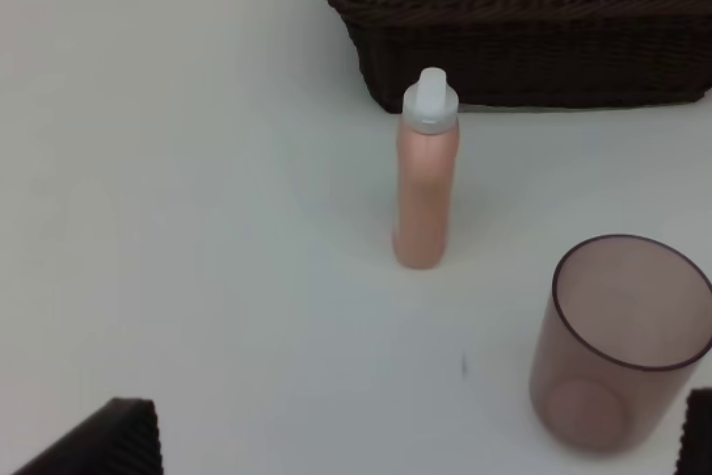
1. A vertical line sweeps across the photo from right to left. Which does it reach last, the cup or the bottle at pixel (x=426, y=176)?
the bottle
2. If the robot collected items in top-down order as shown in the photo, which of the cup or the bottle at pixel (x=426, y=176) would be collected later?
the cup
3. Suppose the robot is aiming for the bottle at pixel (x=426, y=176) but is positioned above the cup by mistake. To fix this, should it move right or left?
left
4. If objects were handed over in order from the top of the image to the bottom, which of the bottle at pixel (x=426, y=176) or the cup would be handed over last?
the cup
